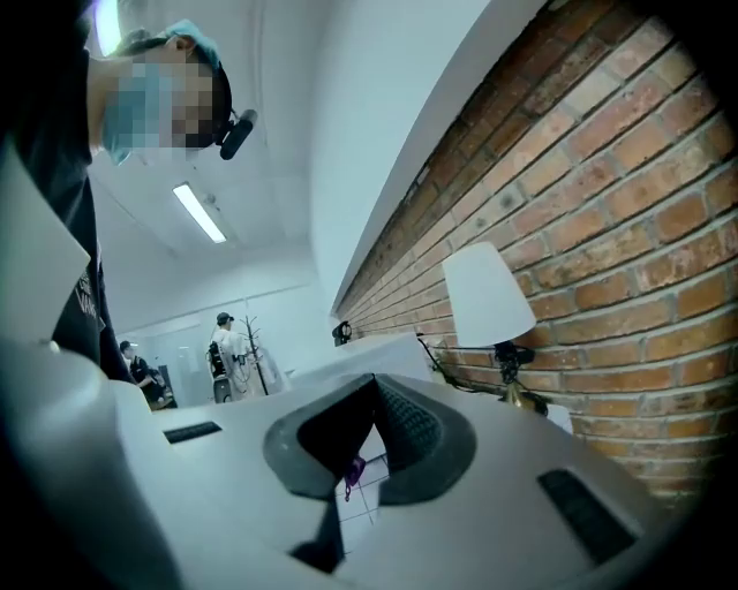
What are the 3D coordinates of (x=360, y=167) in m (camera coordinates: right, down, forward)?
(-0.048, -0.464, 0.582)

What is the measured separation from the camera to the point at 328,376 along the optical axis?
327 mm

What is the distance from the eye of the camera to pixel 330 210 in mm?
1173

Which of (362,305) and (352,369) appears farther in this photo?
(362,305)

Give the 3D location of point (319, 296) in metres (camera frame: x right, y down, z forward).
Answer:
(-0.973, 0.126, 3.127)

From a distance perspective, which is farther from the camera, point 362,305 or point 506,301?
point 362,305

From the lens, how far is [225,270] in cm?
274.4

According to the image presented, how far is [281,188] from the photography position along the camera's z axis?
2.00 m

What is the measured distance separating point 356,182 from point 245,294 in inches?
123.41

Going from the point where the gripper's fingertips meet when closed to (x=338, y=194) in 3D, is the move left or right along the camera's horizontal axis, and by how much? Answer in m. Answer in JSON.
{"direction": "left", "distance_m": 0.189}

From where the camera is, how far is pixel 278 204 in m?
2.24

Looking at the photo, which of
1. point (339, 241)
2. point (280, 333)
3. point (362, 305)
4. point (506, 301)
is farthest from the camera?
point (280, 333)

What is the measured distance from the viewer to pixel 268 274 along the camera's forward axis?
9.750 ft

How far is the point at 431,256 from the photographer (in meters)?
0.57

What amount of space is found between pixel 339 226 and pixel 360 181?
44.1cm

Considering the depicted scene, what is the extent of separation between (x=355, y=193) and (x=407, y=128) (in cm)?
40.2

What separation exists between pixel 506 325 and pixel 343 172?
2.971ft

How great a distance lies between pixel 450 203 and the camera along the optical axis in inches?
17.22

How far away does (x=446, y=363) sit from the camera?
0.61m

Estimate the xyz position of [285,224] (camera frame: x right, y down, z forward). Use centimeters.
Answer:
(-149.6, -112.6, 269.8)

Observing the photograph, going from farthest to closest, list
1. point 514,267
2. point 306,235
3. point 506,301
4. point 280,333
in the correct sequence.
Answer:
point 306,235 → point 280,333 → point 514,267 → point 506,301

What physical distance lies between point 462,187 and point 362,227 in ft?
1.38

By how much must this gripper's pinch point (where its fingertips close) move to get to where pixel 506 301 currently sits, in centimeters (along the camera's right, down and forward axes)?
(23.1, -3.4, 14.4)

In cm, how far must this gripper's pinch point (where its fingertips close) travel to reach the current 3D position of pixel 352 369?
26.4

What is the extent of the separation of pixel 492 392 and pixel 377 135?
843 millimetres

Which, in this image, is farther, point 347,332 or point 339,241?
point 347,332

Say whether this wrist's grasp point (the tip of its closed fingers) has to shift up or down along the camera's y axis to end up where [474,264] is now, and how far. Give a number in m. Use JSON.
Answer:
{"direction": "up", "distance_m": 0.097}
